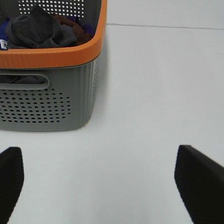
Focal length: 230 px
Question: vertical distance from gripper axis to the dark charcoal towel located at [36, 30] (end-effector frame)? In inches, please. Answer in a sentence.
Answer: On the wrist cam picture, the dark charcoal towel located at [36, 30] is away from where the fingers aim, vertically, by 1.6 inches up.

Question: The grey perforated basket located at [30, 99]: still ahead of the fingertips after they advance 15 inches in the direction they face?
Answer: no

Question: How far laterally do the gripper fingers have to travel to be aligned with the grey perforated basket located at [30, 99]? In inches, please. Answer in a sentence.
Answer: I need to move sideways to line up with the grey perforated basket located at [30, 99], and the move is 4.0 inches left.

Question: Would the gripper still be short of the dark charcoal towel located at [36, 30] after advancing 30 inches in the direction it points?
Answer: no

